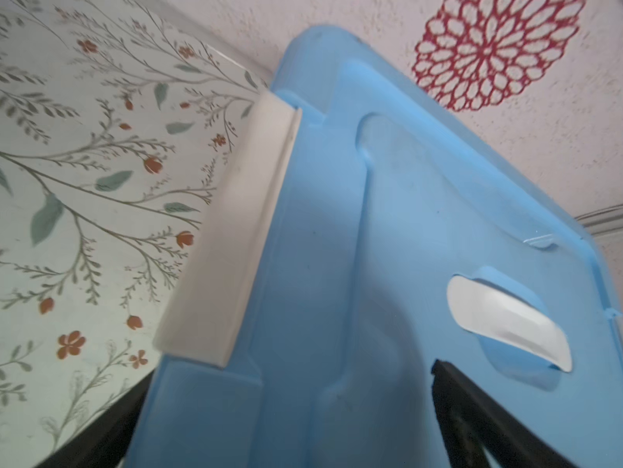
In image terms, the vertical direction the blue lid must move to reach the white handle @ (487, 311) is down.
With the camera unmoved, the horizontal direction the white handle must move in to be centred is left.
Best lateral move for the gripper to clear the blue lid: left.
